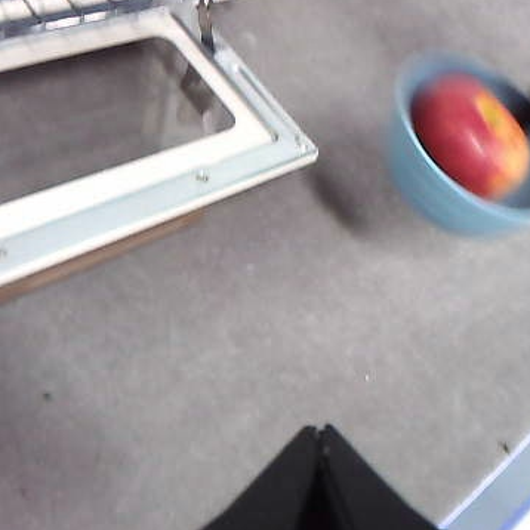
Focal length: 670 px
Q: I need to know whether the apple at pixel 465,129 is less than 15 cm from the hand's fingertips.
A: no
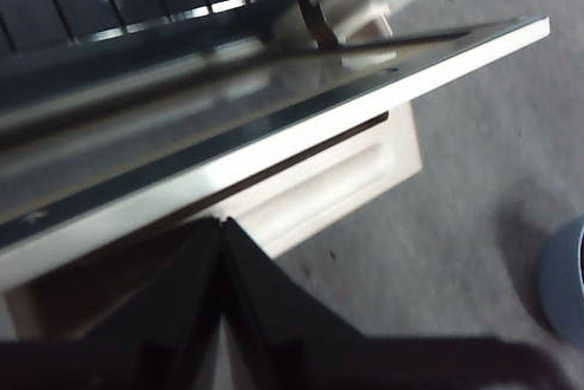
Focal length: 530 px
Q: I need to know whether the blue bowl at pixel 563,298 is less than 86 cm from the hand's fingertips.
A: yes
